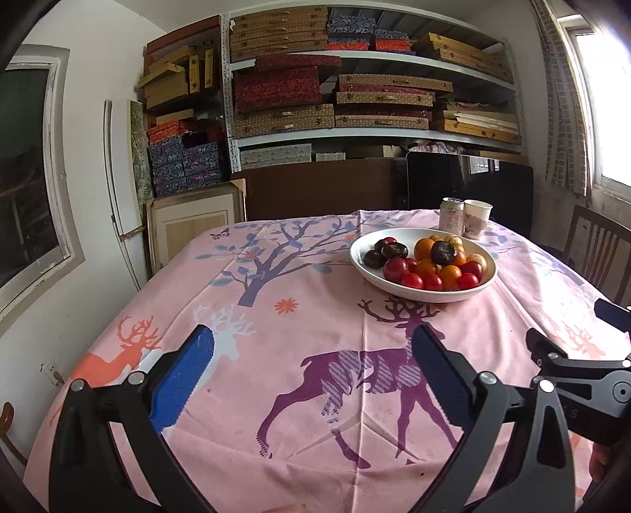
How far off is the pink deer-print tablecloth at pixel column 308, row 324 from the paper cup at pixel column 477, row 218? 461 millimeters.
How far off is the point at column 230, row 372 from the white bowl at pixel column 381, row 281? 215 millimeters.
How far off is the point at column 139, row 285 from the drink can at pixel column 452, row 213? 1607 millimeters.
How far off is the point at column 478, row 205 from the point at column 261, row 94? 1079 millimeters.
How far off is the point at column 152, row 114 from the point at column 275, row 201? 1119 millimeters.
